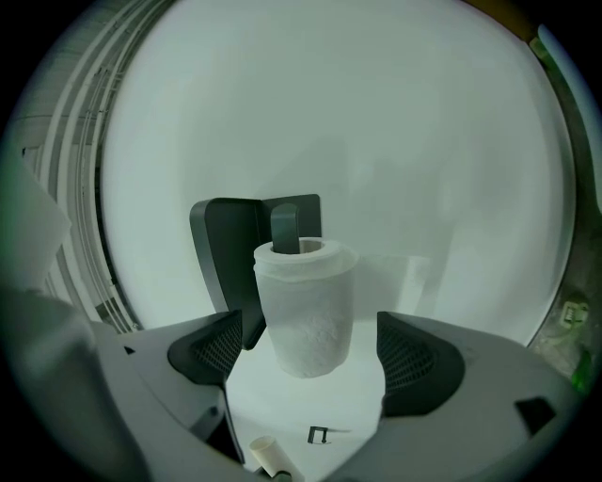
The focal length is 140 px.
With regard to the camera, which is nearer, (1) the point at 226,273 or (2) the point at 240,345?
(2) the point at 240,345

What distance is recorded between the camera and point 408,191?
0.156 meters

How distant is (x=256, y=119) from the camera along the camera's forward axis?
166 mm

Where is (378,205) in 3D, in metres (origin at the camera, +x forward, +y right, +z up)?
(0.169, 0.097, 0.046)

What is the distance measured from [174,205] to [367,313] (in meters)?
0.419

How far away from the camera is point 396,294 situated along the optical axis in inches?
7.55

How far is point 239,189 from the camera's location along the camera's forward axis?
0.638 feet

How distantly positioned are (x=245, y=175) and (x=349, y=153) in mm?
146

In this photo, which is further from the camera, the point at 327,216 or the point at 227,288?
the point at 327,216

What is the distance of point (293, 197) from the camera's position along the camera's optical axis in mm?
179

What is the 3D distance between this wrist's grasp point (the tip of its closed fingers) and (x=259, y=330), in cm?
9.1

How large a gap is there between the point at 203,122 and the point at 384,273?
1.294ft

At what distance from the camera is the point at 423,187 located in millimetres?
150

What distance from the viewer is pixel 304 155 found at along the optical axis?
169 mm

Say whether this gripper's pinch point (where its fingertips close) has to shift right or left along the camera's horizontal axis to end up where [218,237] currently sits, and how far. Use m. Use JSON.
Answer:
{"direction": "left", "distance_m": 0.067}

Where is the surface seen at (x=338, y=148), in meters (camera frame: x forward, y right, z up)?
(0.162, 0.044, 0.119)

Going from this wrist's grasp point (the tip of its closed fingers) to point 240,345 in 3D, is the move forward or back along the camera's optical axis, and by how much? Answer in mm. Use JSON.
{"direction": "back", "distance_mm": 31}

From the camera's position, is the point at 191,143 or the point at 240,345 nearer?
the point at 240,345

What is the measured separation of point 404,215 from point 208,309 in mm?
424

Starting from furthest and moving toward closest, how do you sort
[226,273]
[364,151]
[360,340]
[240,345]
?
[360,340] → [364,151] → [226,273] → [240,345]

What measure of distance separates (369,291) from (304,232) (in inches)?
5.22

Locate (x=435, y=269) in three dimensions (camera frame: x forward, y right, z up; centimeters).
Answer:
(17.1, 20.2, -4.5)

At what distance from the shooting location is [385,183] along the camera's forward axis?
0.161 m

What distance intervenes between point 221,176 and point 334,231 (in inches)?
7.56

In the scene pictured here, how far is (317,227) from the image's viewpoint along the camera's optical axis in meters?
0.182

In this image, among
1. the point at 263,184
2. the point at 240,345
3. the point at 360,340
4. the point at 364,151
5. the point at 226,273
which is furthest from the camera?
the point at 360,340

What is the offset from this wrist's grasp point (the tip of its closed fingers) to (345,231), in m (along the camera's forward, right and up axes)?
(0.075, 0.062, 0.066)
